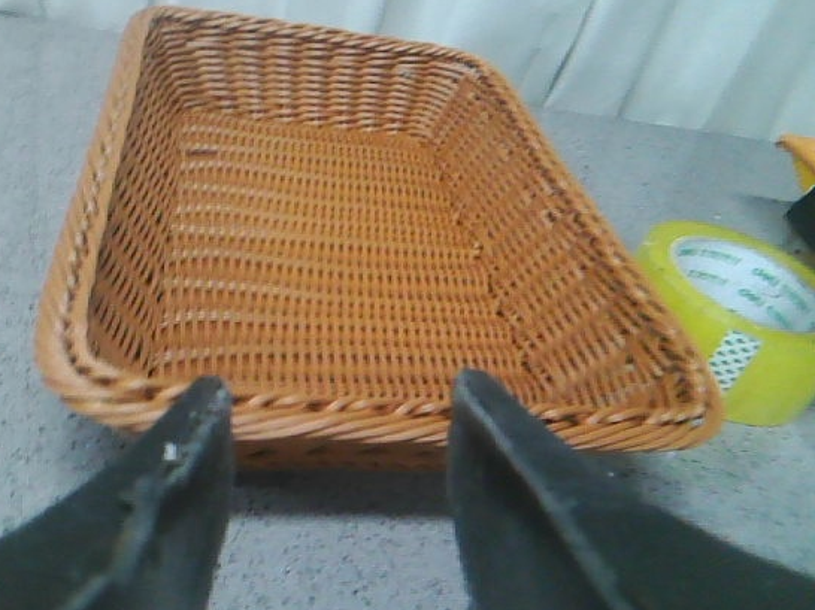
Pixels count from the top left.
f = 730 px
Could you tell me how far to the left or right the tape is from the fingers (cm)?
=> It comes to 23.6 centimeters to the right.
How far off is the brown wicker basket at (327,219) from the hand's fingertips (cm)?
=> Roughly 30.4 centimeters.
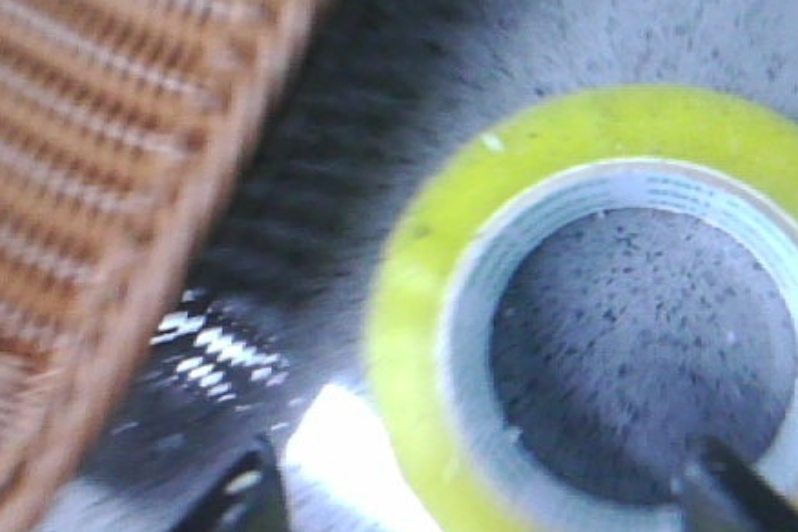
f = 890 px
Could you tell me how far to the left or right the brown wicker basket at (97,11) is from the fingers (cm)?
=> It comes to 10.0 centimeters to the left.
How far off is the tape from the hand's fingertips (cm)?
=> Roughly 9.3 centimeters.
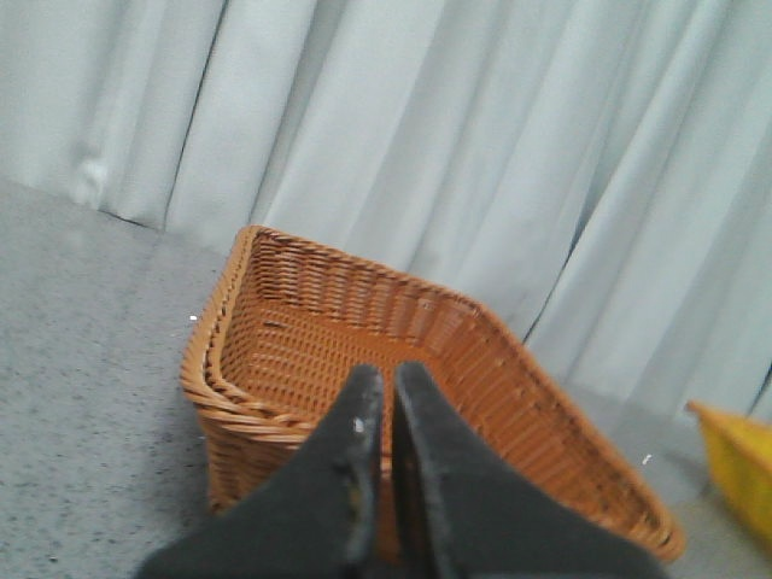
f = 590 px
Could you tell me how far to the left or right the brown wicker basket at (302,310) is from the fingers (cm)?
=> It comes to 7.0 centimeters to the left.
